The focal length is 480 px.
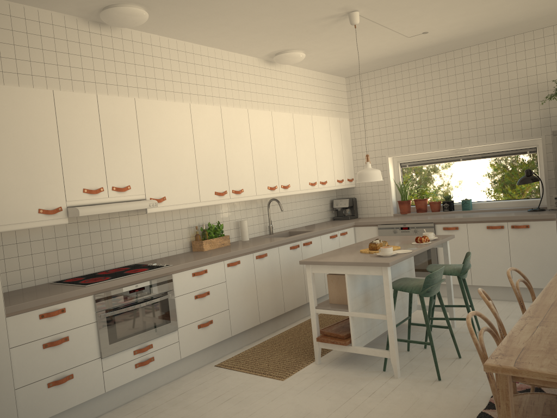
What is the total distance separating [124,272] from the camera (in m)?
3.74

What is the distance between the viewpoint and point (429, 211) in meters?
6.33

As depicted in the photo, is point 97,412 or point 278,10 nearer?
point 97,412

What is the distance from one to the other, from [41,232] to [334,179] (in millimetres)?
3745

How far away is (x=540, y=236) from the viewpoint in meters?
4.92

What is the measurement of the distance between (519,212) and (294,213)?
260cm

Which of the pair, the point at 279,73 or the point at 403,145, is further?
the point at 403,145

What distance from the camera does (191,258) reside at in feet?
13.8

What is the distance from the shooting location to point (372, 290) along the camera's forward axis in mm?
4027

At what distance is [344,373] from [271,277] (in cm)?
141

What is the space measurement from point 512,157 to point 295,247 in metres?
2.82

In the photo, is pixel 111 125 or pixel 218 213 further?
pixel 218 213

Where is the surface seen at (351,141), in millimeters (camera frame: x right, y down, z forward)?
(1027, -901, 6774)

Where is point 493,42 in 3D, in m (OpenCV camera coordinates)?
(2.47, -1.87, 5.54)

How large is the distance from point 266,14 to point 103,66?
1377mm

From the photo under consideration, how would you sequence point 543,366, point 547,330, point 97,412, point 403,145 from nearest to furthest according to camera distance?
point 543,366 < point 547,330 < point 97,412 < point 403,145

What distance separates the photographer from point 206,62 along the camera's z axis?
4.65 m

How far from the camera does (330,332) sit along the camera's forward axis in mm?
3901

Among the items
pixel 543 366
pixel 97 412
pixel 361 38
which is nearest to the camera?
pixel 543 366

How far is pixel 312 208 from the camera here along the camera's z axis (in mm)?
6507

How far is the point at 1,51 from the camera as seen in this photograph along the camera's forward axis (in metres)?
3.18

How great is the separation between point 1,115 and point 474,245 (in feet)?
15.3

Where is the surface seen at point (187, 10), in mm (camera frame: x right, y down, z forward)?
(-699, -1499, 3702)
